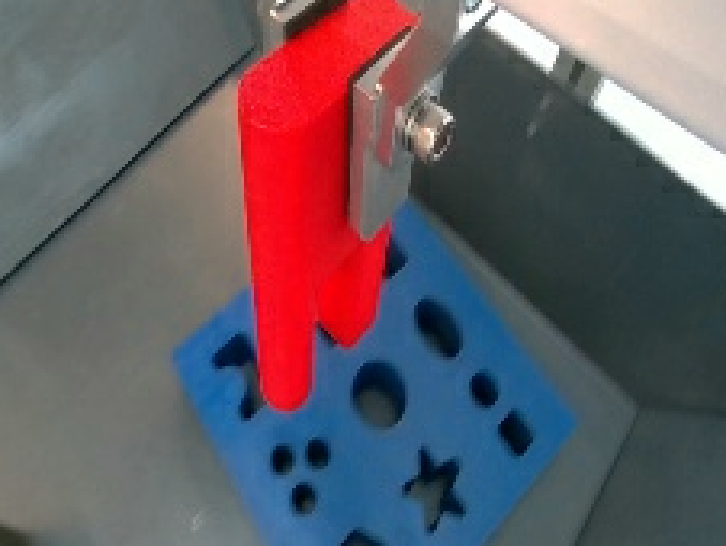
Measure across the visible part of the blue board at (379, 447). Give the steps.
Real size ≈ 23.4 cm
Opposite edges: (252, 515), (533, 366)
Apparent size = √((533 − 252)² + (515 − 366)²) = 318 px
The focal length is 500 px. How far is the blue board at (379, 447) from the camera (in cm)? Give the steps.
Depth = focal length × real size / apparent size = 500 × 23.4 / 318 = 36.8 cm
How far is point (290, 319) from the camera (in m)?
0.158
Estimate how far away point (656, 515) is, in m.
0.368
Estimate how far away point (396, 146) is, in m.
0.123
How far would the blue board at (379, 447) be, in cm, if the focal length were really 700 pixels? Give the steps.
Depth = focal length × real size / apparent size = 700 × 23.4 / 318 = 51.5 cm
